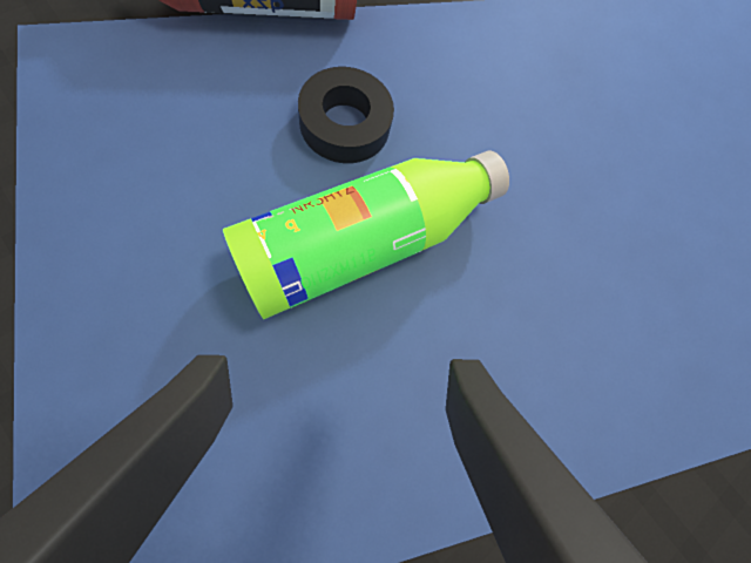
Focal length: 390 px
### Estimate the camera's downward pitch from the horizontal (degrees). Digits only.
72

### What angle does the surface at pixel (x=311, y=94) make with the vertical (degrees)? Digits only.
90

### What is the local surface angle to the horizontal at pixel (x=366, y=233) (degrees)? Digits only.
29

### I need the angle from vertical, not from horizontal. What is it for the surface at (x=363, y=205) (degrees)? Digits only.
88

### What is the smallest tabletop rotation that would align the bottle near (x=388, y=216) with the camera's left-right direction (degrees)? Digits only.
26

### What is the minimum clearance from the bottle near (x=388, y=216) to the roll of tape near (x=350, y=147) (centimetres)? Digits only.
2.8

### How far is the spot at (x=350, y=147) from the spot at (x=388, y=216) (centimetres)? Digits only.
7.4

